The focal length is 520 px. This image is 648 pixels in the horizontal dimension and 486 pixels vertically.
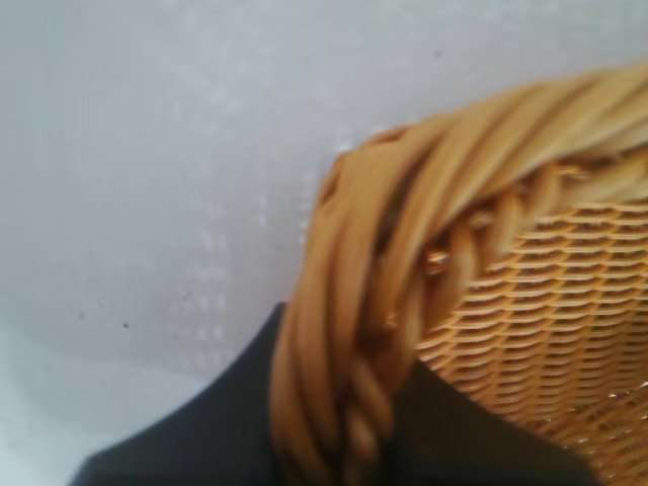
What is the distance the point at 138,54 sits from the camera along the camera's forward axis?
0.134m

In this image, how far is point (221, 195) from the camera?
0.155 m

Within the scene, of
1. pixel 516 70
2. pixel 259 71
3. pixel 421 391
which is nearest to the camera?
pixel 421 391

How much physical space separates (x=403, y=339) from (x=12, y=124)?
0.111 m

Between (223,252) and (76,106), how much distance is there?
5.7 centimetres

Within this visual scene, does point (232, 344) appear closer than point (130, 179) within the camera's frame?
No

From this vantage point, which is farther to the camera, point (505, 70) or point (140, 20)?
point (505, 70)

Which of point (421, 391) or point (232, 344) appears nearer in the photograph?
point (421, 391)

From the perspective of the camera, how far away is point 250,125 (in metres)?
0.150

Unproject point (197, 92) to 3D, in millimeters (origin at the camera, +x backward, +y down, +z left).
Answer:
(-142, -37, 36)

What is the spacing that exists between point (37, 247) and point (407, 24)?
0.121m

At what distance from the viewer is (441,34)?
155 millimetres

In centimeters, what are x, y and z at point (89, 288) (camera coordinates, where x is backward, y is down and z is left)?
(-15.4, 1.7, 7.0)

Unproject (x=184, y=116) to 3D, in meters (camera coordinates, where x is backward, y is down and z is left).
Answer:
(-0.143, -0.031, 0.040)

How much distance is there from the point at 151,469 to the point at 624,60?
0.604ft

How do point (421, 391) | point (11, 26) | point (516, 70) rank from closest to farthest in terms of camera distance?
point (421, 391)
point (11, 26)
point (516, 70)

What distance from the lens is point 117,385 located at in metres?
0.169

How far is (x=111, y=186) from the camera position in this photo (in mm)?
145

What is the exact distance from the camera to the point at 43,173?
0.138 meters

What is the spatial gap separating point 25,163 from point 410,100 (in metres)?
0.109

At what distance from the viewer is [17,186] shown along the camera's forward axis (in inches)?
5.41

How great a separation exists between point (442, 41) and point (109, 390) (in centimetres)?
15.0

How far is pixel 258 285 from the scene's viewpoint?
171mm
